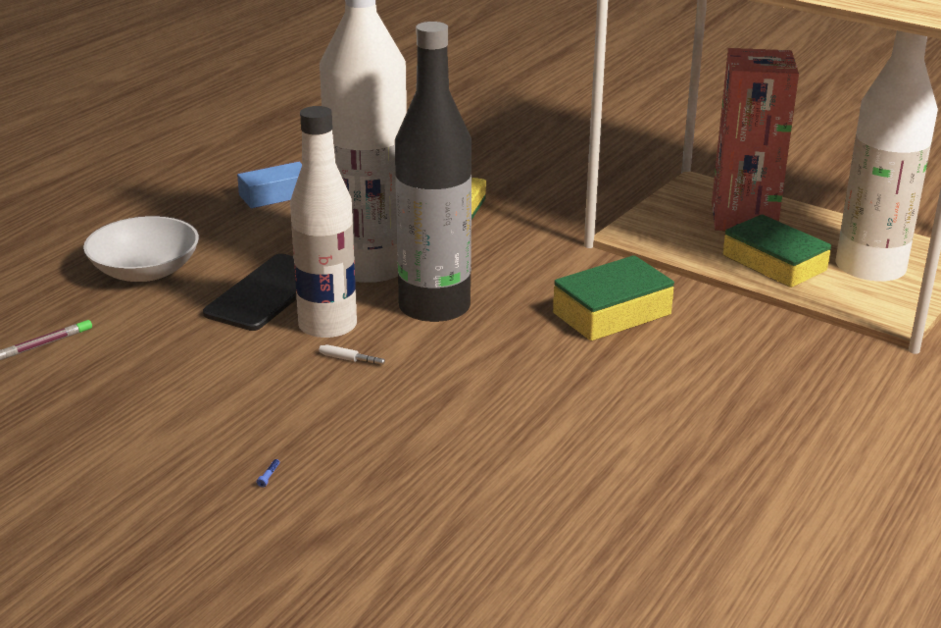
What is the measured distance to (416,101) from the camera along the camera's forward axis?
130.0 cm

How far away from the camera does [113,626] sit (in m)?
1.009

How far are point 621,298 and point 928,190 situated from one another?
0.539 metres

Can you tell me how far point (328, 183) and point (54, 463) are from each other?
360 mm

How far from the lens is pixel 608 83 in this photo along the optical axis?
1.982 m

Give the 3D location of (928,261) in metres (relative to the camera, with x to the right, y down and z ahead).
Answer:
(0.439, -0.050, 1.295)

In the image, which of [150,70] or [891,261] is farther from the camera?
[150,70]

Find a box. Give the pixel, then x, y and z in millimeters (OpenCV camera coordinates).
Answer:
(754, 134), at (313, -197, 1491)

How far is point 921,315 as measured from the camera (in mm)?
1323

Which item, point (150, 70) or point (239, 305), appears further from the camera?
point (150, 70)

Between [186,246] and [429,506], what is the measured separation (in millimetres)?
517

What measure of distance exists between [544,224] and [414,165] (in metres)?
0.315

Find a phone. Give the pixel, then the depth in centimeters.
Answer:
[257,295], 142.1 centimeters

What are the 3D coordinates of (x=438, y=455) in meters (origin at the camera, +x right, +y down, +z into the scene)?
(-0.028, 0.125, 1.195)

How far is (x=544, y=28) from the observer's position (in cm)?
219.4

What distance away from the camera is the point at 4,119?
1.854 metres

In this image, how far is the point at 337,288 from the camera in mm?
1341

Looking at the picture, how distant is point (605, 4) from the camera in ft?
4.569

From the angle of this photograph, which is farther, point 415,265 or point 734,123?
point 734,123
